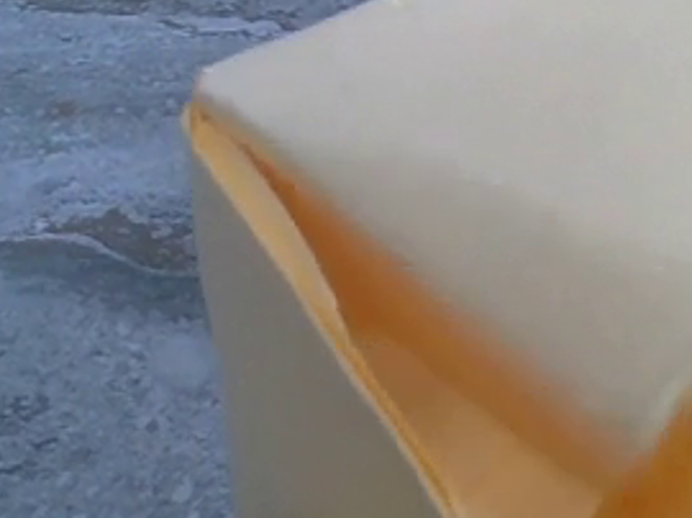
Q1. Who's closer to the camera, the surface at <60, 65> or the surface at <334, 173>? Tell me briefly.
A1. The surface at <334, 173>, it seems.

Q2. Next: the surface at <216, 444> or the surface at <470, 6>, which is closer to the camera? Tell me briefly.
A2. The surface at <470, 6>, it seems.

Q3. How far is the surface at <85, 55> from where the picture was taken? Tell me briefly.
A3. Somewhere near 24.0 cm.

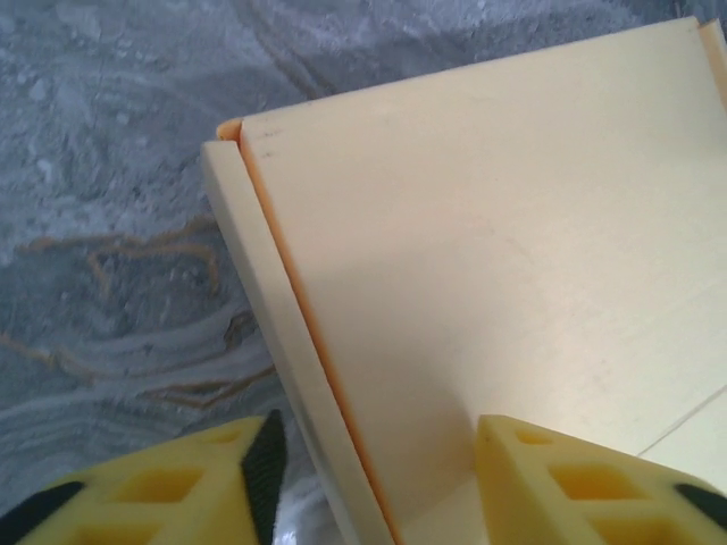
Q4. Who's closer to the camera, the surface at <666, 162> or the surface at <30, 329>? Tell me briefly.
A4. The surface at <30, 329>, it seems.

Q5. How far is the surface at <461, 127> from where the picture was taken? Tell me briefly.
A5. Somewhere near 9.6 cm.

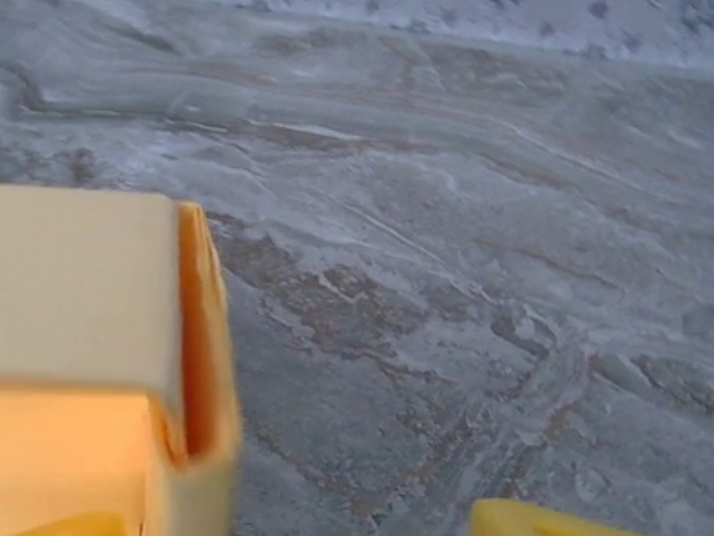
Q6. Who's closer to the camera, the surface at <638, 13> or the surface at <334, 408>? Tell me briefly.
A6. The surface at <334, 408>, it seems.

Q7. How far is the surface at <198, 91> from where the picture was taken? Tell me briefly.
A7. Somewhere near 41.0 cm.

